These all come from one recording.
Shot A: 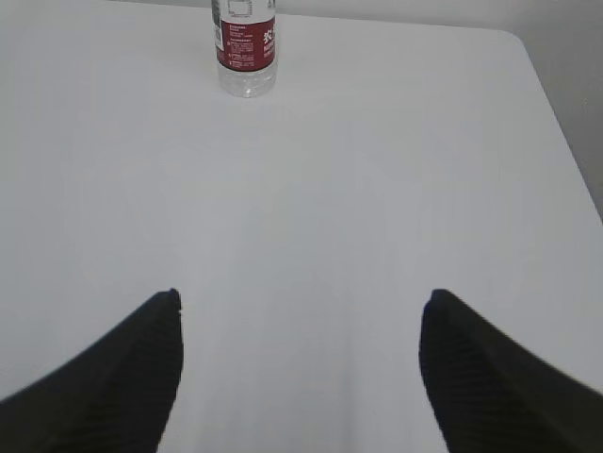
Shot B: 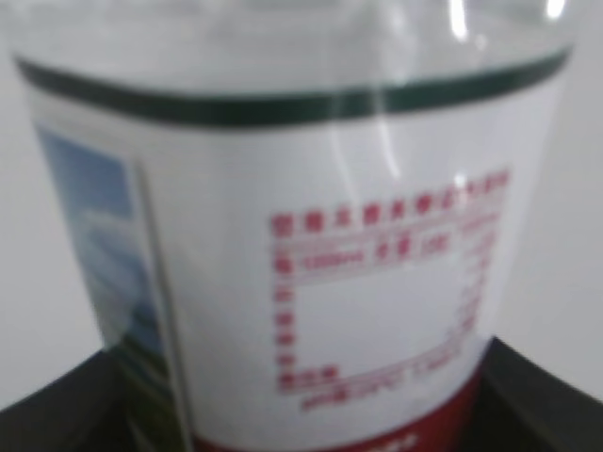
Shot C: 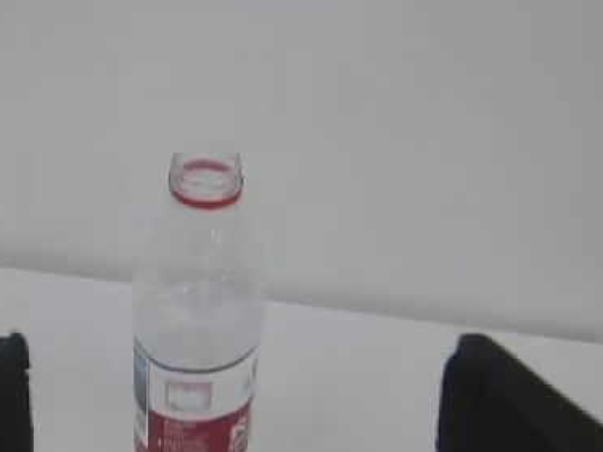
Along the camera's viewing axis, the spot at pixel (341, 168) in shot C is 51.5 cm out.
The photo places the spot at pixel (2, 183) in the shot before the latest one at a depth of 38.2 cm.
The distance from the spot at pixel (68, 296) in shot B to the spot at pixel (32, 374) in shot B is 6.1 cm.
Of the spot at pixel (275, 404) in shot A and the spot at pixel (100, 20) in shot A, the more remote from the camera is the spot at pixel (100, 20) in shot A.
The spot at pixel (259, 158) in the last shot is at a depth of 51.4 cm.
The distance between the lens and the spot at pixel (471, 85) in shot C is 47.0 cm.
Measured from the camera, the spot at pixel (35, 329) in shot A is 33.5 cm away.
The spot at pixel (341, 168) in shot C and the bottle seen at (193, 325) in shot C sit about 19.7 cm from each other.
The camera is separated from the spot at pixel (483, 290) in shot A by 37.4 cm.
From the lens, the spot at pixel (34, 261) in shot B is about 36.6 cm away.
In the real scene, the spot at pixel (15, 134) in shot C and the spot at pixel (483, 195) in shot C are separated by 31.1 cm, point to point.
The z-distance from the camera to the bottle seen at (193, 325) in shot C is 35.2 cm.
